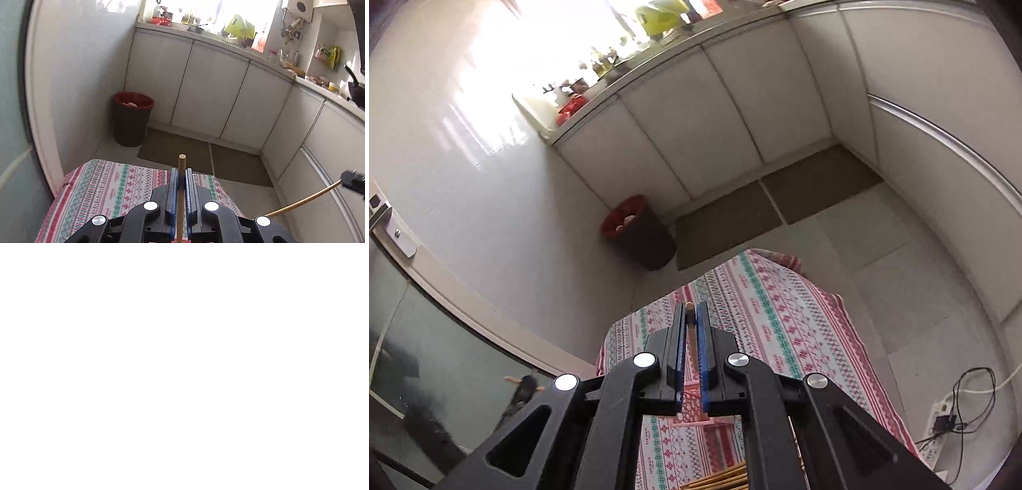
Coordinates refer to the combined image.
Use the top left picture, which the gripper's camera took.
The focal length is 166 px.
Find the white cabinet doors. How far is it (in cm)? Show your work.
Position in the image: (209, 92)
Endpoints: (182, 82), (235, 99)
Size in pixels = sqrt((235 - 182)^2 + (99 - 82)^2) = 56 px
Actual size: about 38.9 cm
Depth = focal length * actual size / size in pixels = 166 * 38.9 / 56 = 115.3 cm
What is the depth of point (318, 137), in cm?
70.1
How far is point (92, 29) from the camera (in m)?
0.488
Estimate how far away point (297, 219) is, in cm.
68.3
